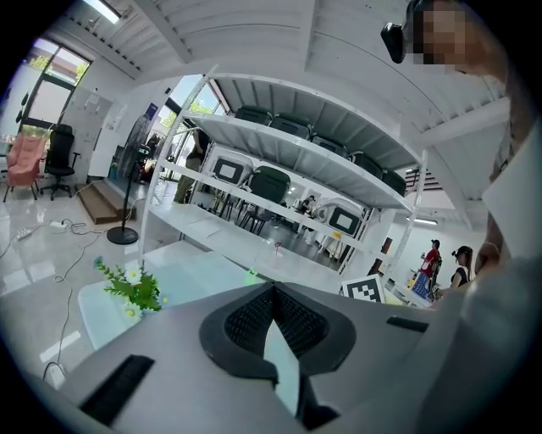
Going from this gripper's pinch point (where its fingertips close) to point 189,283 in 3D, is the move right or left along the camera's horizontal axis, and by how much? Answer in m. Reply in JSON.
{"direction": "left", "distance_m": 0.313}

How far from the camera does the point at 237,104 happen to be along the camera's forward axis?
3.475ft

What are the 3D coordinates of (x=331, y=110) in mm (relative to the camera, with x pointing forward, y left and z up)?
(745, -456, 819)

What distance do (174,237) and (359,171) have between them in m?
2.063

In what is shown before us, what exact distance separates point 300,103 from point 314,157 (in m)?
0.507

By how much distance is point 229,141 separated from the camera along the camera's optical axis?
1.115 m

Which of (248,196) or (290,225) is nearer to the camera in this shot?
(248,196)

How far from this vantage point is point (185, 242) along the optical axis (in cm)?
142.1

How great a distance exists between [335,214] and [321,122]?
819 mm

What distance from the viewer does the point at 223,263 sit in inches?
24.60

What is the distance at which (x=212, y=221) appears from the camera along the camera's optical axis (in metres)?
1.140

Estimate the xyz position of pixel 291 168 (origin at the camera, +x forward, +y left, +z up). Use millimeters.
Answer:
(1256, -210, 519)

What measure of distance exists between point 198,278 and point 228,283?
0.414ft

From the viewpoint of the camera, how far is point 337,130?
3.097ft

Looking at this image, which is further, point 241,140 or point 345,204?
point 241,140

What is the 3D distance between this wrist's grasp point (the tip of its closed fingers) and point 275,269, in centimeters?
78.3

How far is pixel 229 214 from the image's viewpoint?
9.132ft

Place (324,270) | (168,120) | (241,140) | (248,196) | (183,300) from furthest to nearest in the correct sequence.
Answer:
(168,120), (324,270), (241,140), (248,196), (183,300)

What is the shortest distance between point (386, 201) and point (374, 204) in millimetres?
272

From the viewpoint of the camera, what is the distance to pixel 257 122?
2.623 feet

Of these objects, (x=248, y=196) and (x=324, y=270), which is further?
(x=324, y=270)

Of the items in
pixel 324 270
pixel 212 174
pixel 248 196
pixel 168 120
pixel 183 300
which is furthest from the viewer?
pixel 168 120

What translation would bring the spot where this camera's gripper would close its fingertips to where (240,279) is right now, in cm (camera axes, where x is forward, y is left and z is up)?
(45.8, 15.3, -23.7)

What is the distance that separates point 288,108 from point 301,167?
555 millimetres

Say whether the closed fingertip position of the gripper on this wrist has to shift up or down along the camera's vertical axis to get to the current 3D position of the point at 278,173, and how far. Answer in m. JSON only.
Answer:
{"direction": "up", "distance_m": 0.389}

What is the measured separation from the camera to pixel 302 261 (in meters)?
1.216

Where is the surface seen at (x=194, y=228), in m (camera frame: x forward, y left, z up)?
(0.831, 0.548, -0.070)
